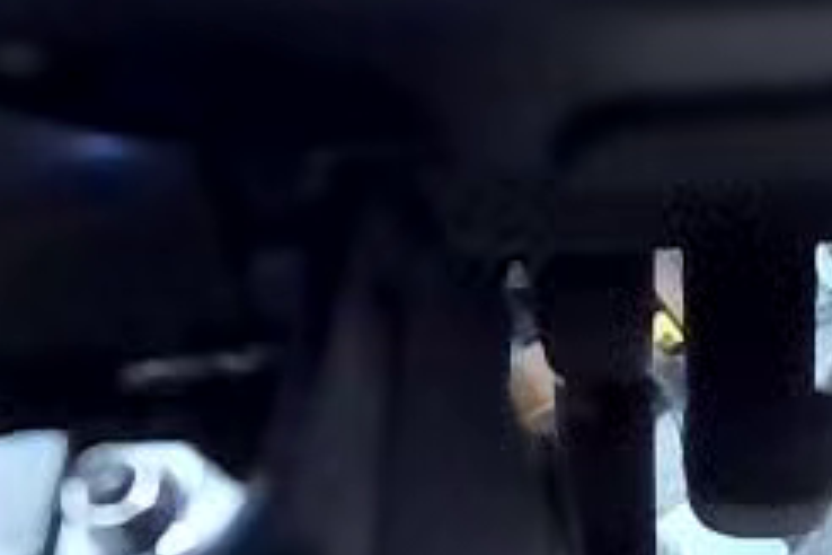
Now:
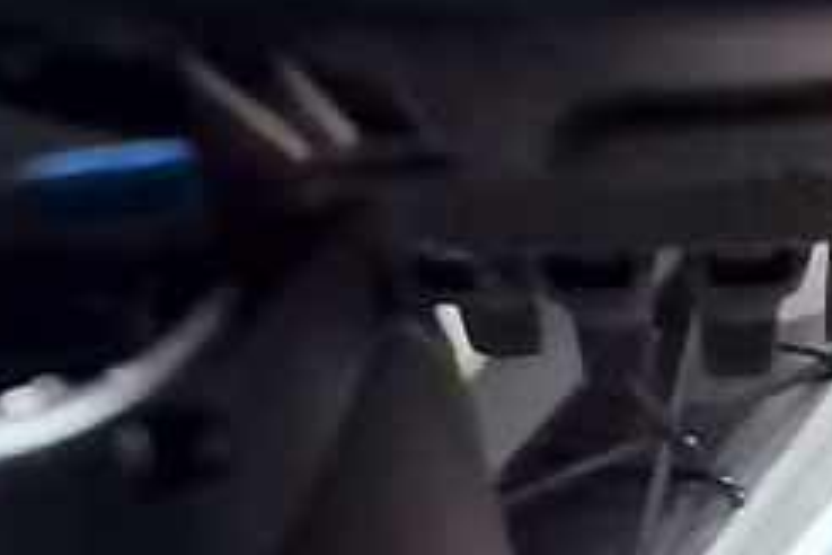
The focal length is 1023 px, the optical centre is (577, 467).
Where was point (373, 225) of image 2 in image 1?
on the gripper
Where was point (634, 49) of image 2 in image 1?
on the gripper
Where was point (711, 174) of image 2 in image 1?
on the gripper
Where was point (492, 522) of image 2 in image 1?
moved
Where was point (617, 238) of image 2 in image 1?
on the gripper
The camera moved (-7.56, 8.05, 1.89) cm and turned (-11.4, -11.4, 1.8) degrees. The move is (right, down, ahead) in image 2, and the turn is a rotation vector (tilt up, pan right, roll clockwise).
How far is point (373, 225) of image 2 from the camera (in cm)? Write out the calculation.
In image 1: it moves with the camera, so can't triangulate
Depth by eye ≈ 6.0 cm
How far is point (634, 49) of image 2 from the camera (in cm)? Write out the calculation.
In image 1: it moves with the camera, so can't triangulate
Depth by eye ≈ 5.2 cm
